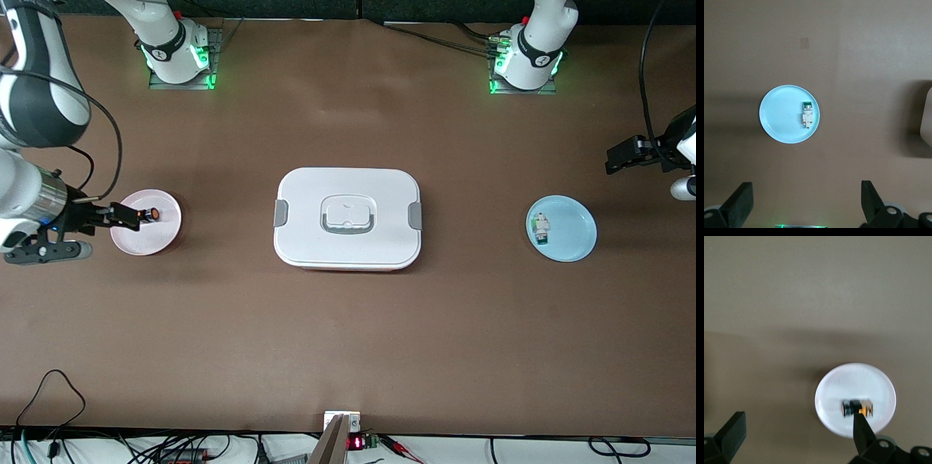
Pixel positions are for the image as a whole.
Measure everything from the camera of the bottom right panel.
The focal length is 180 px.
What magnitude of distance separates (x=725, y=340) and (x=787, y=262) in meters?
0.23

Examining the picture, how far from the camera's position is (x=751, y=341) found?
17.18 inches

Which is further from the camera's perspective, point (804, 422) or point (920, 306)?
point (804, 422)

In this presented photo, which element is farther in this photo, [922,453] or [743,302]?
[743,302]

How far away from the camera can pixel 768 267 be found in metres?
0.40

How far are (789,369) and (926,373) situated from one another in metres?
0.32

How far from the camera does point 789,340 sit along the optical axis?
1.408 ft

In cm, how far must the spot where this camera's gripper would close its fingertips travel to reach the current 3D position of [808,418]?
32.4

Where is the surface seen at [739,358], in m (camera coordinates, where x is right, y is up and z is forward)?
(-0.193, -0.021, 0.447)

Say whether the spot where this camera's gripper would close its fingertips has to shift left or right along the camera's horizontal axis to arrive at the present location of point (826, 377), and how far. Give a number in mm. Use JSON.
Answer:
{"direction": "right", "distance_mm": 34}

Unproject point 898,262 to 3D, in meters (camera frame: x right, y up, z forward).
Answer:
(0.166, 0.181, 0.380)

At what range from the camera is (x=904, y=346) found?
41.3cm

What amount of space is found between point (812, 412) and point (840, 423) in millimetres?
76

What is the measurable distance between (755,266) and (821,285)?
0.502ft

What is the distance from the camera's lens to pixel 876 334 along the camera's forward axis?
0.41m

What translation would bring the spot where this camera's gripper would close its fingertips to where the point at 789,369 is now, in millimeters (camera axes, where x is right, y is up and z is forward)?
(-55, 14, 280)

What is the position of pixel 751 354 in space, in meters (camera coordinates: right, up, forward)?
(-0.162, -0.011, 0.443)

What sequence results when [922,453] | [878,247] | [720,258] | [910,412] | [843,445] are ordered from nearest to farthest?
[922,453] → [878,247] → [720,258] → [910,412] → [843,445]

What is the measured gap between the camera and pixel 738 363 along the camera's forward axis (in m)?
0.45

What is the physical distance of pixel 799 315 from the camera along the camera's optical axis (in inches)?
16.40

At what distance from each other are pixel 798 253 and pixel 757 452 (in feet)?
1.69

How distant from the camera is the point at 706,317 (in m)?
0.43

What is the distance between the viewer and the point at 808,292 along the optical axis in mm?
405

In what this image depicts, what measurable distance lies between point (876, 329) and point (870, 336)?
21 millimetres

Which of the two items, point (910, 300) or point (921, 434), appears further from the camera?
point (921, 434)

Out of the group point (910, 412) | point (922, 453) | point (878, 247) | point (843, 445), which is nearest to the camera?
point (922, 453)

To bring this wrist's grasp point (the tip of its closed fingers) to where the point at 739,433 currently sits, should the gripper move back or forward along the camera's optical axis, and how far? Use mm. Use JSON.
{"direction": "back", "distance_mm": 28}
